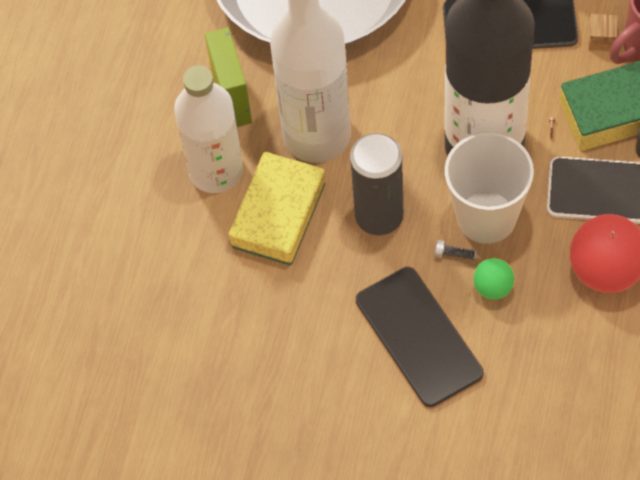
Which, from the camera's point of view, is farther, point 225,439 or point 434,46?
point 434,46

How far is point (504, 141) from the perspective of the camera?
202.9cm

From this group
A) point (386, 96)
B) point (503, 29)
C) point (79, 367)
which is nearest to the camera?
point (503, 29)

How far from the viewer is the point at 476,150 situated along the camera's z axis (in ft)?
6.709

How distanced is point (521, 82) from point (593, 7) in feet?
0.936

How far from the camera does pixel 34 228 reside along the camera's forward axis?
6.952 ft

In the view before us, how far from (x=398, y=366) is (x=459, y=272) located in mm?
129

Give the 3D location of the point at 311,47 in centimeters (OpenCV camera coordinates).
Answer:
(-0.9, -19.3, 195.7)

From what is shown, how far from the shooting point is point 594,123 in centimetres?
210.1

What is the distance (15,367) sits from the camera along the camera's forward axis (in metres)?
2.043

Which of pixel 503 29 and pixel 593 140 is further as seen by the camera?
pixel 593 140

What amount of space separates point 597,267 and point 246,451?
40.5cm

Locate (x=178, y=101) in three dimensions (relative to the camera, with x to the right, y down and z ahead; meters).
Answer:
(-0.147, -0.144, 2.018)

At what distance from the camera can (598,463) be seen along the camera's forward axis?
6.432 ft

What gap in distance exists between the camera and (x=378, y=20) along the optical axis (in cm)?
221.7

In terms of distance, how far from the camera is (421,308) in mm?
2041

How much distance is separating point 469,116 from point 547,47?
223 millimetres
